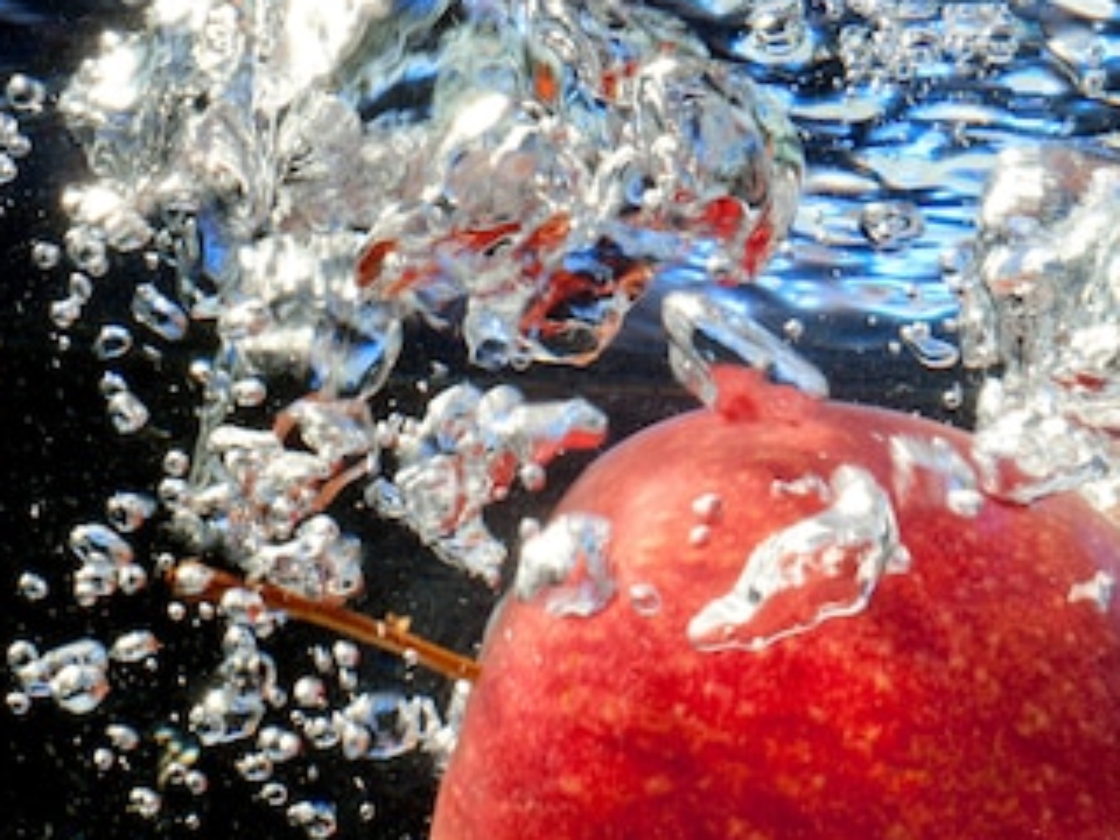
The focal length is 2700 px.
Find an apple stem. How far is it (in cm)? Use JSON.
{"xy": [330, 617], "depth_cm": 26.1}
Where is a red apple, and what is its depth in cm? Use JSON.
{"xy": [831, 824], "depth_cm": 23.7}
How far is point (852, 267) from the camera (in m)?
0.339
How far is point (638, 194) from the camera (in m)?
0.287
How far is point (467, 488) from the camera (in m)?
0.315
